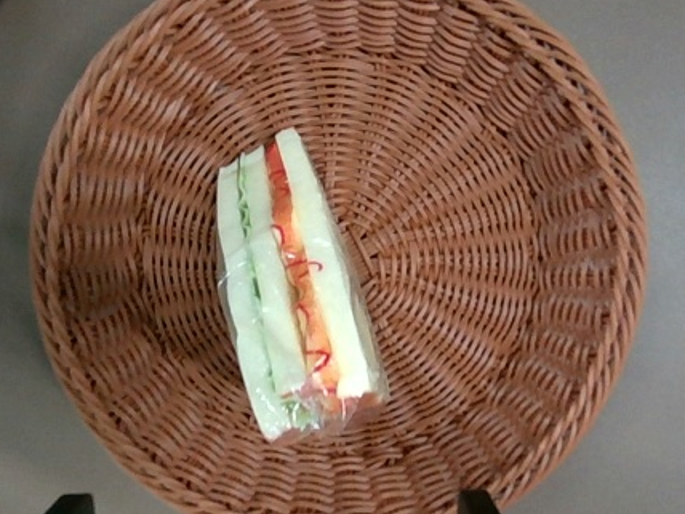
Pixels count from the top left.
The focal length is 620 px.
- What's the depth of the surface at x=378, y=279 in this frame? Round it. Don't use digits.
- Thirty-three centimetres
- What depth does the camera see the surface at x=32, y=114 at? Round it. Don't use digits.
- Thirty-five centimetres
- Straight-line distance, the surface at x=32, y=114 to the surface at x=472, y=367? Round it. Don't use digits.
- Twenty-eight centimetres
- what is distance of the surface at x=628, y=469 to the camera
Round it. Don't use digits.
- Thirty-six centimetres
